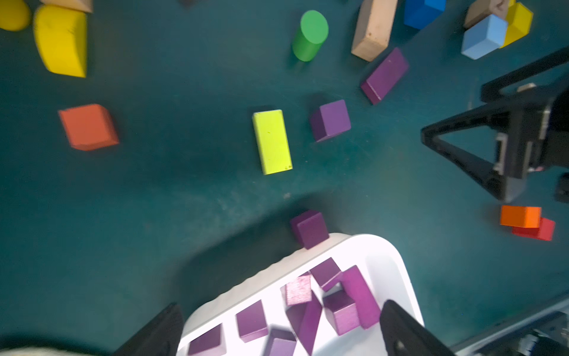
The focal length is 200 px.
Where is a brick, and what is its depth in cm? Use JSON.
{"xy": [392, 68], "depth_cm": 23.8}
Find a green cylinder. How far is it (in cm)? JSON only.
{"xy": [311, 36], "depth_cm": 19.6}
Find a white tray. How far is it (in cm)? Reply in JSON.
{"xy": [376, 263], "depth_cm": 22.7}
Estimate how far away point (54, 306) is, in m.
0.182
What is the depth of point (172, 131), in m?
0.198
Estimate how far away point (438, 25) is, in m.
0.269
